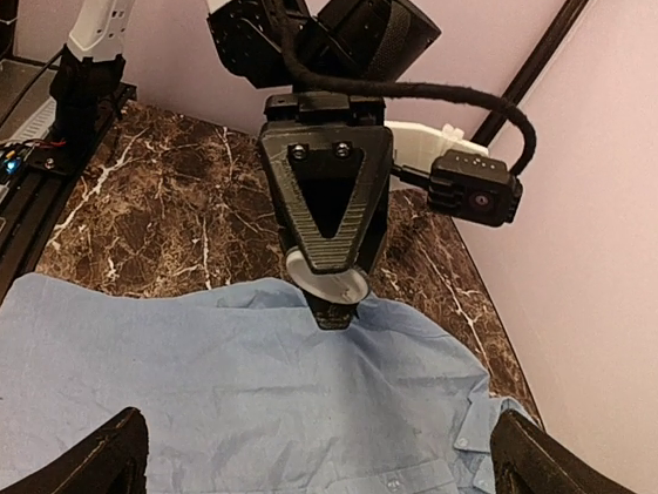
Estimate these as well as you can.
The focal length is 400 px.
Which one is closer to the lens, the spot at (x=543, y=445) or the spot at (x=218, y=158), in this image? spot at (x=543, y=445)
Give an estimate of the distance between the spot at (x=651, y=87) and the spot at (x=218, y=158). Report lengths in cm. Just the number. 74.8
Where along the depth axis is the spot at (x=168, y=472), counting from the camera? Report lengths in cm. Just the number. 26.7
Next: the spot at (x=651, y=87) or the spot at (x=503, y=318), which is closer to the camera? spot at (x=651, y=87)
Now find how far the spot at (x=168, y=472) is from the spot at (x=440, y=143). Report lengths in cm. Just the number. 30.9
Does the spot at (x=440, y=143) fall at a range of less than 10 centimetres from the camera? No.
